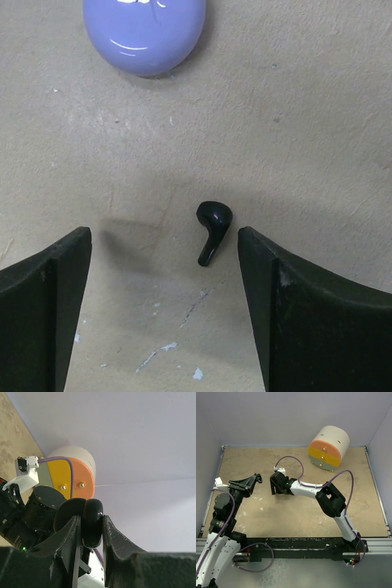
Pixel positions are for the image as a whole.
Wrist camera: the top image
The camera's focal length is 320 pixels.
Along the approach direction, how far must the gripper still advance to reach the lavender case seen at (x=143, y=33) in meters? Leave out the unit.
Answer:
0.045
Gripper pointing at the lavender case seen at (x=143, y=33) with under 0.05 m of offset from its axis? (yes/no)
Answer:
no
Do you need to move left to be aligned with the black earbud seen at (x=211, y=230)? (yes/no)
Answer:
no
